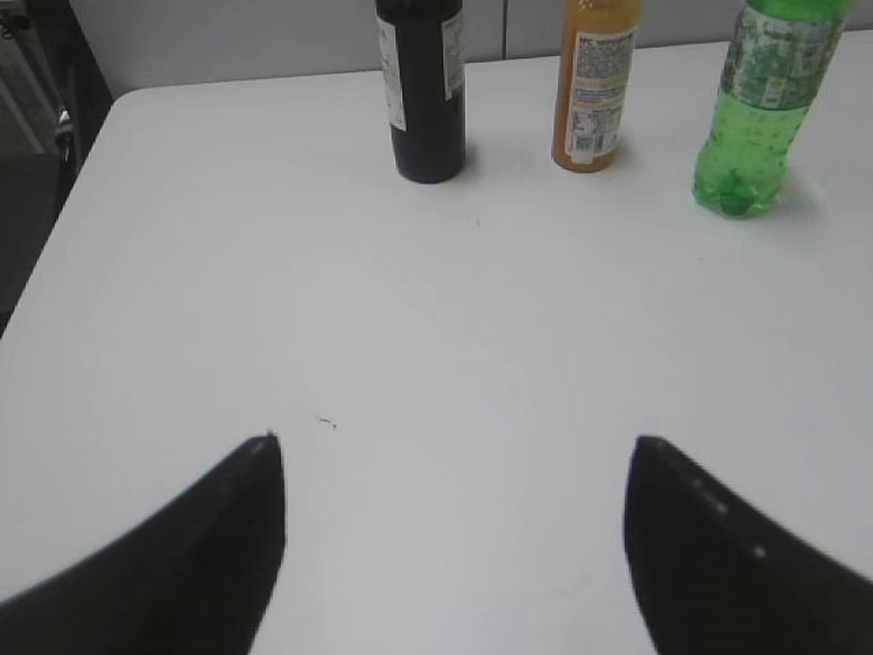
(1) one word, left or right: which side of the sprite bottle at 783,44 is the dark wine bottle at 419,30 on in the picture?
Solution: Left
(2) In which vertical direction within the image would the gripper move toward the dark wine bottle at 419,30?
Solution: Up
